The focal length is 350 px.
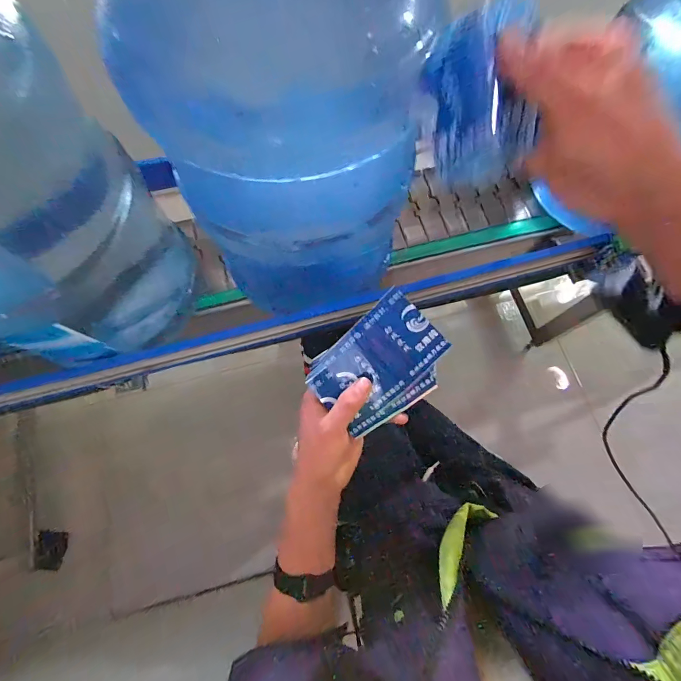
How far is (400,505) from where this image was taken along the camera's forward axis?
48.2 cm

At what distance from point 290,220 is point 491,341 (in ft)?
3.681

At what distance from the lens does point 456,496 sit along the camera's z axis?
508mm

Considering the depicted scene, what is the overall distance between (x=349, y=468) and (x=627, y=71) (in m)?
0.353

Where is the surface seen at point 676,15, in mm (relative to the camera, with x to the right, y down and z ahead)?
(358, -346, 371)

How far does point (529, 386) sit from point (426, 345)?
115.3cm

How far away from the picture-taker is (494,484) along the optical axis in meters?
0.519

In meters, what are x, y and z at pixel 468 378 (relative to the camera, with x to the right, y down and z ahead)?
(0.534, 0.156, 1.447)

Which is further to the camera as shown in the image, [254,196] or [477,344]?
[477,344]

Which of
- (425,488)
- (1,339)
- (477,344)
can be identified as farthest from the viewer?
(477,344)

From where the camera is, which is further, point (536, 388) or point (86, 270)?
point (536, 388)

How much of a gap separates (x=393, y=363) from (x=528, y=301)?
107.2 centimetres

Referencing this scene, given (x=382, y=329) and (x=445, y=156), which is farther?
(x=382, y=329)

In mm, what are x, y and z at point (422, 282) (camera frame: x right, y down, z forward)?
(111, -78, 470)

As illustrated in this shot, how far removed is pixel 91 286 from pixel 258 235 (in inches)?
9.06

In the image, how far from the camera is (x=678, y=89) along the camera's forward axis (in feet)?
1.315

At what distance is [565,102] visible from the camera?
0.196 meters

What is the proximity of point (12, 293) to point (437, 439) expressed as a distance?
596mm

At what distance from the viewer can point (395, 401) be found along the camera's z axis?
327 millimetres

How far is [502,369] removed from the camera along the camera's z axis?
4.433 ft

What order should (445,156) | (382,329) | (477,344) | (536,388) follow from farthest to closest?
(477,344) → (536,388) → (382,329) → (445,156)

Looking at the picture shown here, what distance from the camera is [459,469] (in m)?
0.542

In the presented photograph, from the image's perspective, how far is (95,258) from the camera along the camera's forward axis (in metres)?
0.460
